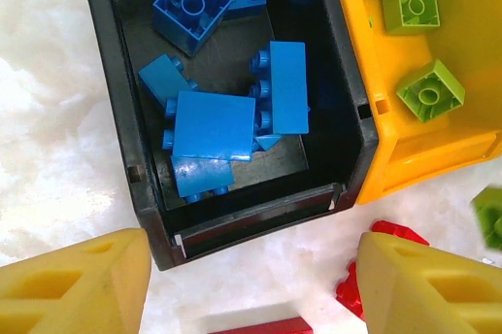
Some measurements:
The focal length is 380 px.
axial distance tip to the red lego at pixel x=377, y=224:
5.4 inches
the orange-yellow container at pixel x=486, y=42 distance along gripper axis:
6.8 inches
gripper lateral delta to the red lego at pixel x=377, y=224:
right by 3.4 inches
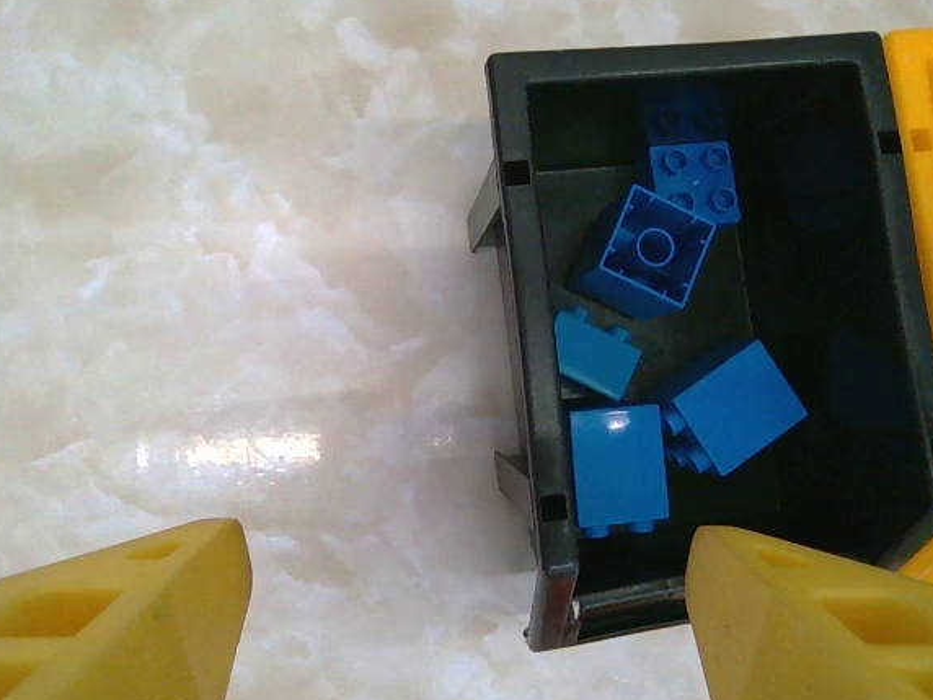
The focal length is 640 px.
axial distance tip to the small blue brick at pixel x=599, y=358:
4.7 inches
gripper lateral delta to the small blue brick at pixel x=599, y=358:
right by 1.7 inches
